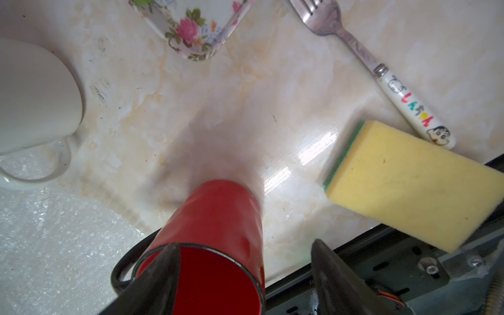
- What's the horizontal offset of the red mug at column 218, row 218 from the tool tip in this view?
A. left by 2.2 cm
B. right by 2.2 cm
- A
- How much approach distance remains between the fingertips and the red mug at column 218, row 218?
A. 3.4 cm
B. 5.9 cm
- A
